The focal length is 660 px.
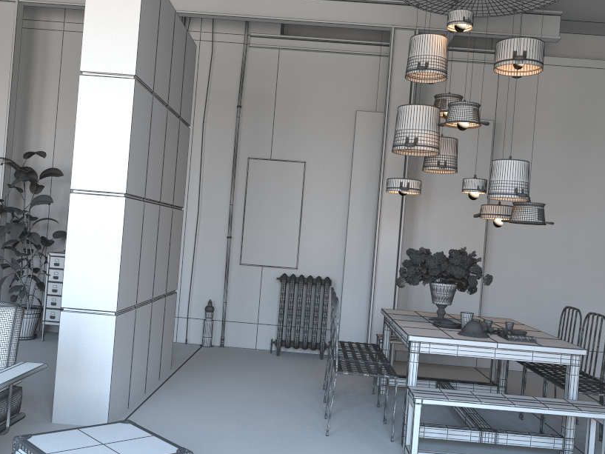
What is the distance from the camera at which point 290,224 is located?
8.11m

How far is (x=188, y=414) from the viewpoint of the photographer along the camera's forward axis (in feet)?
16.3

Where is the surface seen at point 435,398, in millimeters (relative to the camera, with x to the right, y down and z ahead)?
(825, 1065, 4085)

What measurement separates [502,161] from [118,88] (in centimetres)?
286

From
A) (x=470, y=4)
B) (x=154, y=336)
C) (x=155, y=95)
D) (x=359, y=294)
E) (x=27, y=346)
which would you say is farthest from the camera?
(x=359, y=294)

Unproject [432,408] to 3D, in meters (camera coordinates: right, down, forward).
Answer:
(1.14, 1.60, 5.79)

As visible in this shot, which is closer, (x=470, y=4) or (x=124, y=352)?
(x=124, y=352)

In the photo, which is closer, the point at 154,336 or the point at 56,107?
the point at 154,336

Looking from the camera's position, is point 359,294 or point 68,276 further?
point 359,294

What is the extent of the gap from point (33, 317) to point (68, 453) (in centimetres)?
484

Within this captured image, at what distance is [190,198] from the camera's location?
8148mm

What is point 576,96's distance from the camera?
8.10 m

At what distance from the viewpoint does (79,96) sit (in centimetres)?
454

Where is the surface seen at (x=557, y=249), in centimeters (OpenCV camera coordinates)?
(312, 28, 807)

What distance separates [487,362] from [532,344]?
359cm

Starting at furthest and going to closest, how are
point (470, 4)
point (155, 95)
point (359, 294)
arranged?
point (359, 294) → point (470, 4) → point (155, 95)

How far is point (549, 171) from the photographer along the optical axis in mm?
8089

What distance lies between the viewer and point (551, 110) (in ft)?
26.6

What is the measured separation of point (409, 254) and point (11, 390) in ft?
11.3

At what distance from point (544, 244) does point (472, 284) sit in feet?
10.0

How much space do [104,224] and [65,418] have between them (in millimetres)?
1370

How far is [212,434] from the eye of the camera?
453 centimetres

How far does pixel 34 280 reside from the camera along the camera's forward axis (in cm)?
745
